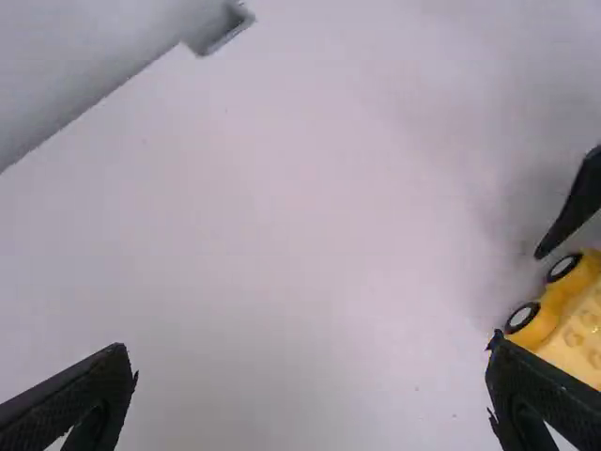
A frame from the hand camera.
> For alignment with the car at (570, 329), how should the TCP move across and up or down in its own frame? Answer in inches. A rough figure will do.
Right: 6 inches; down: 3 inches.
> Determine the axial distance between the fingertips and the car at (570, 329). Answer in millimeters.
95 millimeters.
